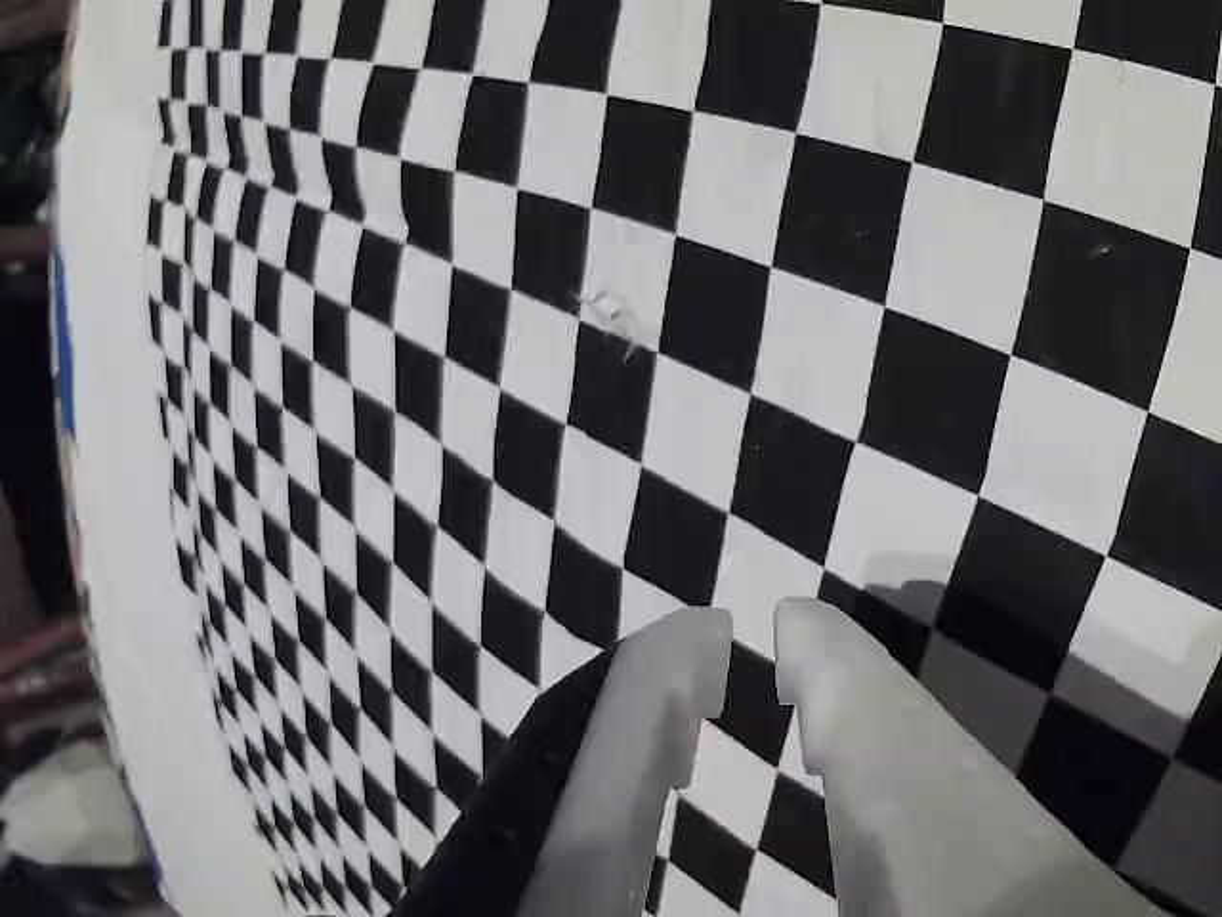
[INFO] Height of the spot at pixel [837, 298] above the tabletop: 0.000 m
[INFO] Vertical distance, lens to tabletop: 0.116 m
